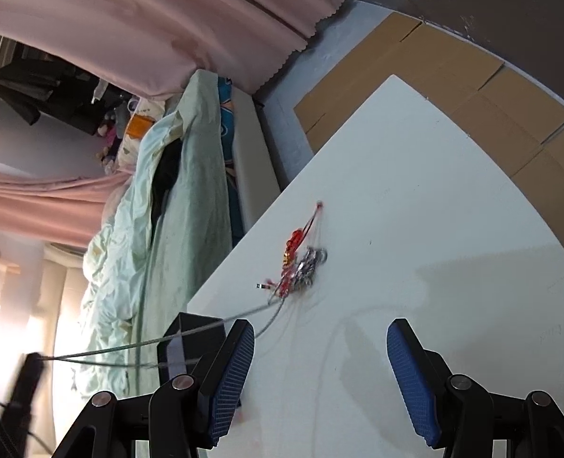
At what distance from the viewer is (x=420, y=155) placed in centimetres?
18.1

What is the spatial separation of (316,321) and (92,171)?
232.9 cm

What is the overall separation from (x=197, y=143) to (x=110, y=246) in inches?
31.71

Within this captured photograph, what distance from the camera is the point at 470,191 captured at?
0.14m

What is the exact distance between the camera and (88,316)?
1166mm

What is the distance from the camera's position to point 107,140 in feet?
7.09

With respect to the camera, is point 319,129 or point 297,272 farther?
point 319,129

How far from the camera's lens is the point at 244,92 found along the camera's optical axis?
1444 millimetres

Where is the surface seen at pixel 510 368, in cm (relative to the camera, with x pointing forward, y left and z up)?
(9.9, -11.1, -6.8)

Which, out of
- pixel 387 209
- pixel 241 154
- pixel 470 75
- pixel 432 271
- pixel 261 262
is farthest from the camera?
pixel 241 154

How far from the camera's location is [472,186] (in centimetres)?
14.5

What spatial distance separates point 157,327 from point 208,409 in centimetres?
58.0

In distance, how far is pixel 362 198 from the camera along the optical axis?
216 mm

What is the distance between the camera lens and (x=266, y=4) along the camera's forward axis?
1.10 meters

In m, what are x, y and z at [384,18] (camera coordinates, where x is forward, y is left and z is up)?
(0.952, -0.397, 0.915)

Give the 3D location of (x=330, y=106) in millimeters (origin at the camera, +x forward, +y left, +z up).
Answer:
(1047, -175, 476)

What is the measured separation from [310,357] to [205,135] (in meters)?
0.82

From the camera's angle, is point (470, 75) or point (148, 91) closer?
point (470, 75)

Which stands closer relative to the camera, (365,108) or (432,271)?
(432,271)

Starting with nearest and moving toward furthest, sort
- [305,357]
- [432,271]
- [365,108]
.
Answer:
[432,271] < [305,357] < [365,108]

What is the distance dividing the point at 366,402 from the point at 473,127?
66.8cm

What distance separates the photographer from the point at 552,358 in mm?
82

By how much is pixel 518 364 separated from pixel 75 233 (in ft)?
8.39
